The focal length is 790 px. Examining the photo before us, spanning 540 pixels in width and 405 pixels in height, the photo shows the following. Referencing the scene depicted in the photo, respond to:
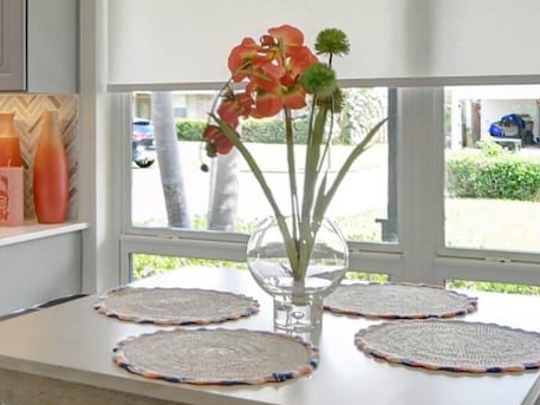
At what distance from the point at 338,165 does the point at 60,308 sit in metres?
1.31

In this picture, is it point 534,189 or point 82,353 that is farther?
point 534,189

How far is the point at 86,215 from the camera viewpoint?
3095 mm

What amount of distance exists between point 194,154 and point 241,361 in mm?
1810

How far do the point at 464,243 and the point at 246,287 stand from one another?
978mm

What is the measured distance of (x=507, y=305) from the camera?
5.85ft

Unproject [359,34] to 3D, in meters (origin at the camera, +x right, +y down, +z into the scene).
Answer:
(0.30, -0.55, 2.61)

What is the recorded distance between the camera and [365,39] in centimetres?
260

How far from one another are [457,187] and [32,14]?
5.32 ft

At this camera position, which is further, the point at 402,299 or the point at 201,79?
the point at 201,79

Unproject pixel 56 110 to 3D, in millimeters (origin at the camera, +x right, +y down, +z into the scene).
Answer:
(-861, -371, 3143)

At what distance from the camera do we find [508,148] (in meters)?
2.54

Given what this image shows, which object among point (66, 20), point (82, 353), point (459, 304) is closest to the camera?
point (82, 353)

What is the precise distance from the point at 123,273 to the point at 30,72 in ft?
2.90

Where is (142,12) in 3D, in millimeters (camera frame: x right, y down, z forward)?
(-492, -734, 3014)

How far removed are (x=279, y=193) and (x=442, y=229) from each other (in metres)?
0.61

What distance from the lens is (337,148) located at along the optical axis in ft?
9.14

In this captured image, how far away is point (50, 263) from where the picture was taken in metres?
2.95

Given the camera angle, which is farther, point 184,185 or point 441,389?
point 184,185

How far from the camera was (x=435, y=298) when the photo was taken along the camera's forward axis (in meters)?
1.80

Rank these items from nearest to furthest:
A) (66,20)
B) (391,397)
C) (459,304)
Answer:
(391,397) → (459,304) → (66,20)

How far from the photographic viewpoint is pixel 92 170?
3072 mm

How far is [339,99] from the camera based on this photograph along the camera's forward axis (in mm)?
1505
